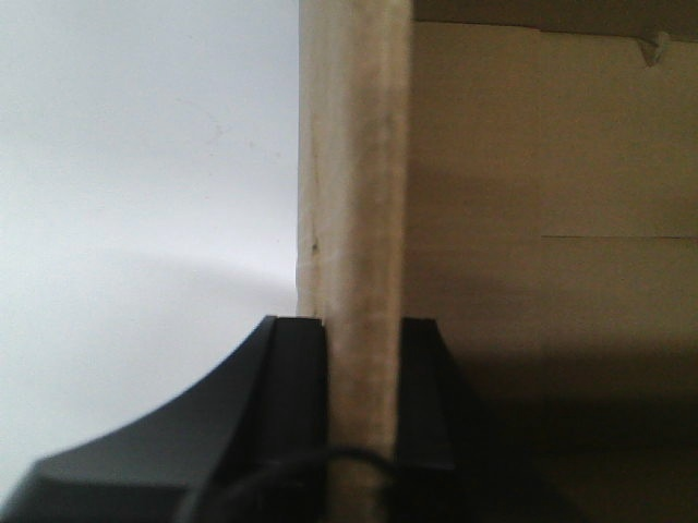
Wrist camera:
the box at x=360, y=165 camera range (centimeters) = 6.9
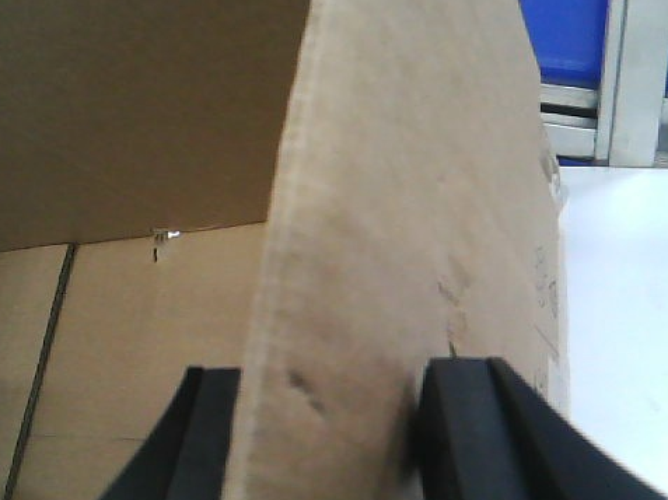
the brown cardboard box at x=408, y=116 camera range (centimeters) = 11.0
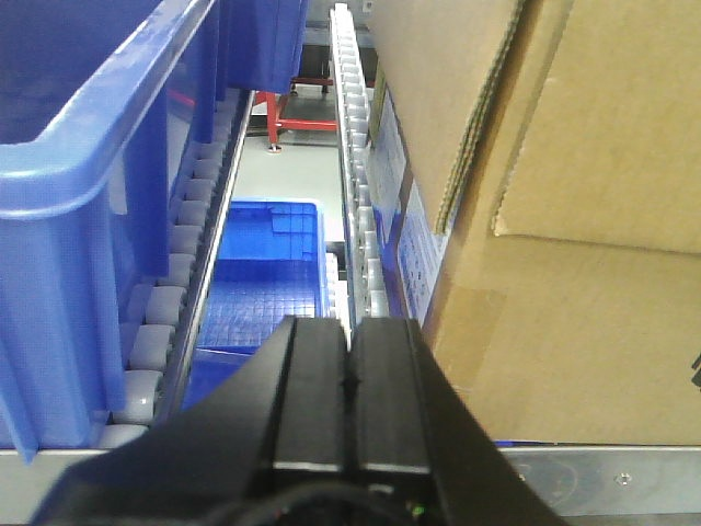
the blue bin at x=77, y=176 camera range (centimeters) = 18.2
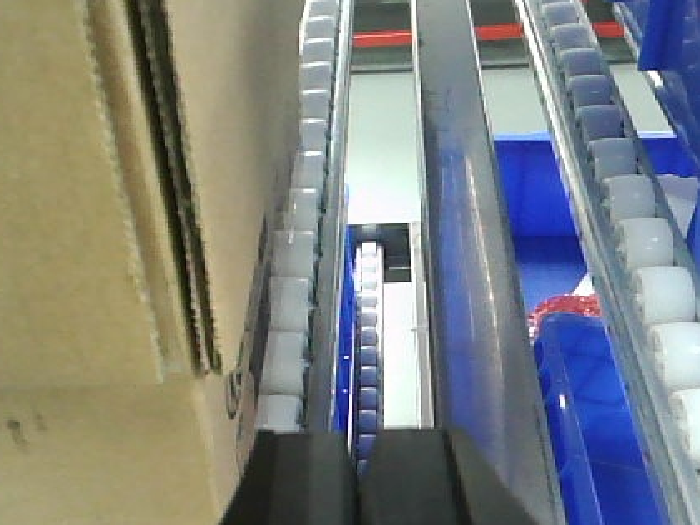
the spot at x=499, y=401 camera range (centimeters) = 31.4
